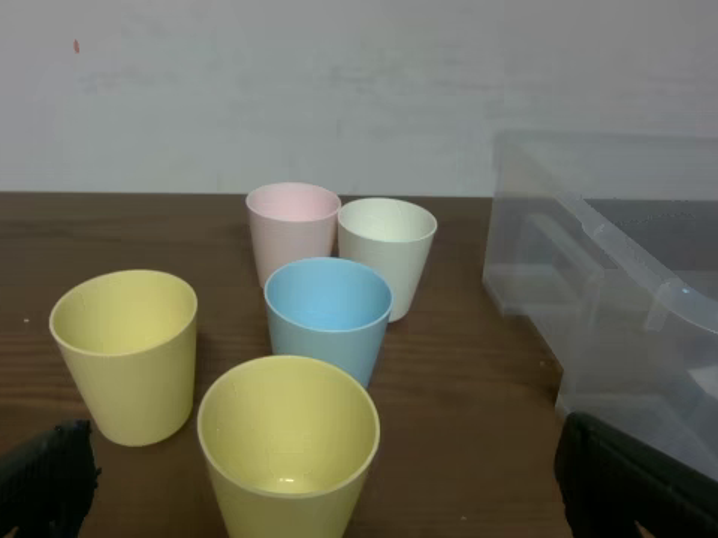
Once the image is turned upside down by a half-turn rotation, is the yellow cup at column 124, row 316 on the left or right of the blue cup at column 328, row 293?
right
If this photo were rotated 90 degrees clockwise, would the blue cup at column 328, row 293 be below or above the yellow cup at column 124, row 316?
below
